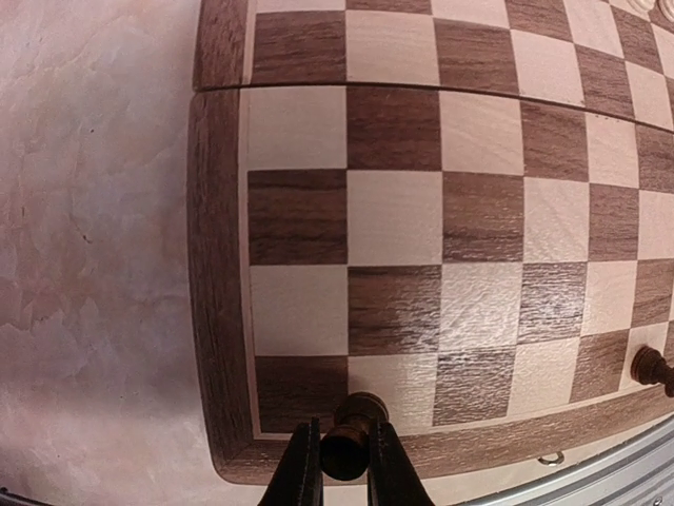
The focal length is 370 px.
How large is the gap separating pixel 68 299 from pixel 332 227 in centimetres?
12.6

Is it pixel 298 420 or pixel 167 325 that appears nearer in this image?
pixel 298 420

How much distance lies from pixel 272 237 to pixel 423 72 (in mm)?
74

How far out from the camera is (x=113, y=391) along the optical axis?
14.2 cm

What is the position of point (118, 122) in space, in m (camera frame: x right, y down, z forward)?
(-0.093, -0.055, 0.133)

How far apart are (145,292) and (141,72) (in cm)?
9.4

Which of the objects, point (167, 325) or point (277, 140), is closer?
point (277, 140)

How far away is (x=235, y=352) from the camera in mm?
117

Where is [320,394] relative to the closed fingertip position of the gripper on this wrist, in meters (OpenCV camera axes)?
(-0.007, -0.003, 0.026)

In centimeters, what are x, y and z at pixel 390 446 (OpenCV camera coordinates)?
(1.2, 4.4, 7.7)

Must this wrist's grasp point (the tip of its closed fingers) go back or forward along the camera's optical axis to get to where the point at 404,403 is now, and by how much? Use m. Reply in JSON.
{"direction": "forward", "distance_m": 0.027}

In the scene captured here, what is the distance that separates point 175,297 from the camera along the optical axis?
0.459 feet

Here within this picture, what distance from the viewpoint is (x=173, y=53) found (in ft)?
0.43

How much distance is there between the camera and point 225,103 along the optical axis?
110 mm

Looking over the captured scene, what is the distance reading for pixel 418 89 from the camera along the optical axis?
112mm

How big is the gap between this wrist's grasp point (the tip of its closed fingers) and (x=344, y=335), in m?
0.03

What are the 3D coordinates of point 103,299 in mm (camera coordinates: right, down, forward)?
(-102, 20, 139)

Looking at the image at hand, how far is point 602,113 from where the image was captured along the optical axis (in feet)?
0.38

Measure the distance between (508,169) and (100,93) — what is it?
0.17 meters

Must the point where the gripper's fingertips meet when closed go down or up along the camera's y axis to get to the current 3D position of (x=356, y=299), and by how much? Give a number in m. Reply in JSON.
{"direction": "up", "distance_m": 0.036}

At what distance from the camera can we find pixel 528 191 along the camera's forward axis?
0.381ft

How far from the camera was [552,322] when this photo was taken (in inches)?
4.78

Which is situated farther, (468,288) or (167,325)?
(167,325)

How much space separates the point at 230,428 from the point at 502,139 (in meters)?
0.14

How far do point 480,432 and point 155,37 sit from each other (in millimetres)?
211
